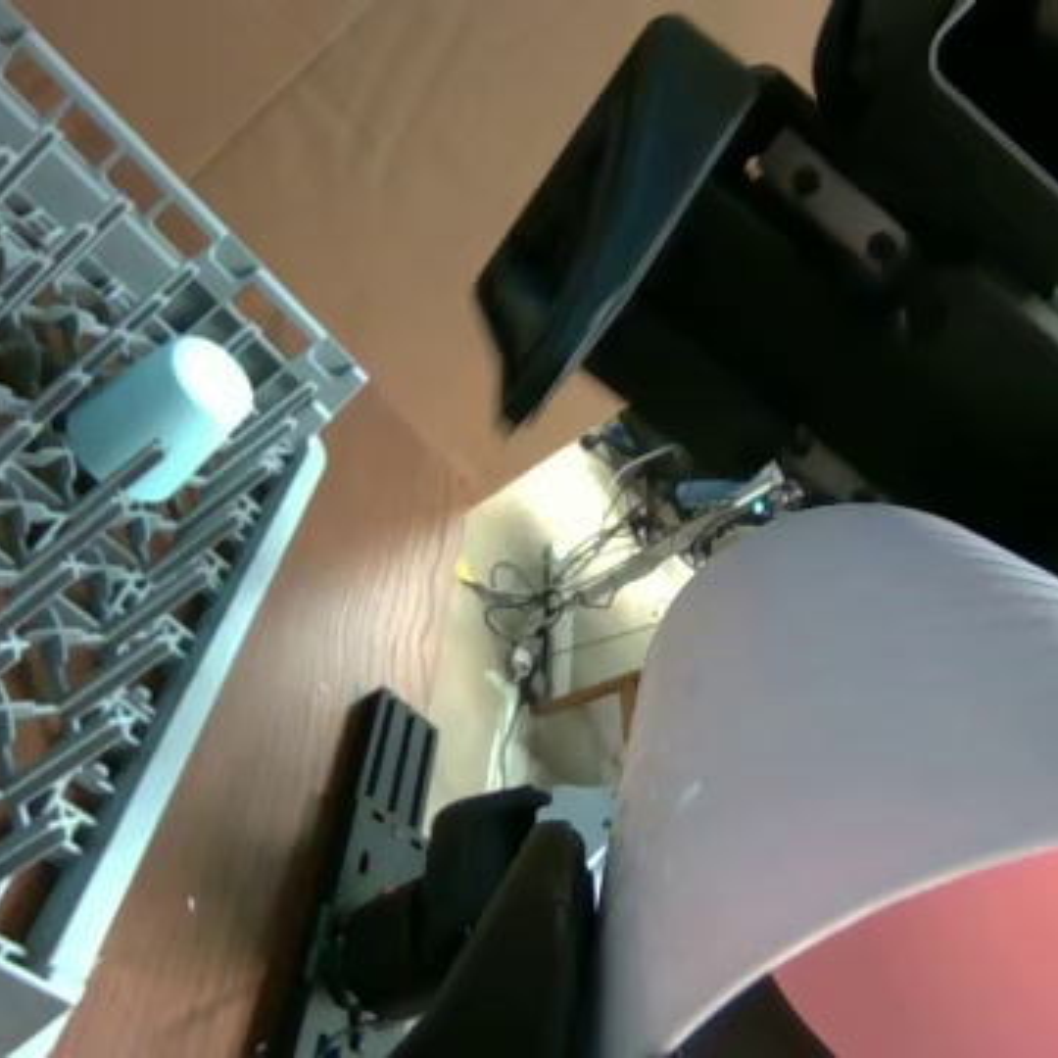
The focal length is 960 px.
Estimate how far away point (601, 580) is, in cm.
285.7
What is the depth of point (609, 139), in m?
0.138
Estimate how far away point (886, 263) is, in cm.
18.3
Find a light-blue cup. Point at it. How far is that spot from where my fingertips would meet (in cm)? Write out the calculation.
Where the fingertips would meet: at (597, 868), depth ≈ 9.5 cm
Light-blue cup: at (177, 401), depth ≈ 52.8 cm
Ahead = object depth - fingertip depth = 52.8 - 9.5 = 43.3 cm
Right of the fingertips ≈ -23.7 cm
Down from the fingertips ≈ -10.5 cm
Total distance = √(ahead² + right² + down²) = √(43.3² + (-23.7)² + (-10.5)²) = 50.5 cm
